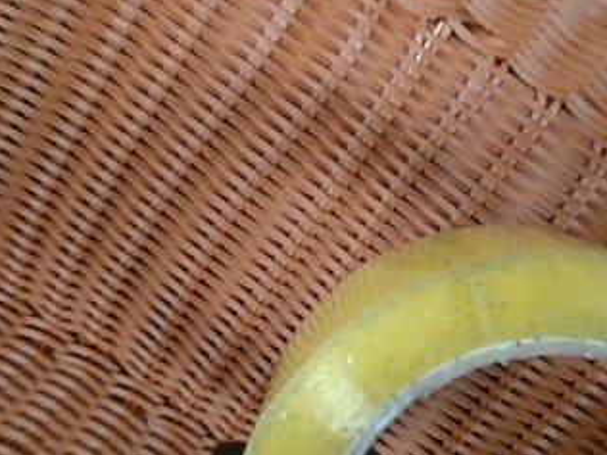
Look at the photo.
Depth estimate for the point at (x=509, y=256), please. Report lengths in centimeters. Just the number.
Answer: 12.5
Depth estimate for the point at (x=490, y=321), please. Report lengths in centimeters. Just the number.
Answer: 12.2
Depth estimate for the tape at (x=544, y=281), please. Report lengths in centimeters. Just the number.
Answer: 12.2
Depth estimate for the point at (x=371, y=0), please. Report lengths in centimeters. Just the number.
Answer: 23.8
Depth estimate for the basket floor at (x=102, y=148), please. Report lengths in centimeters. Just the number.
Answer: 26.8
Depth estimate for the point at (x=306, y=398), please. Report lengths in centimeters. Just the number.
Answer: 12.7
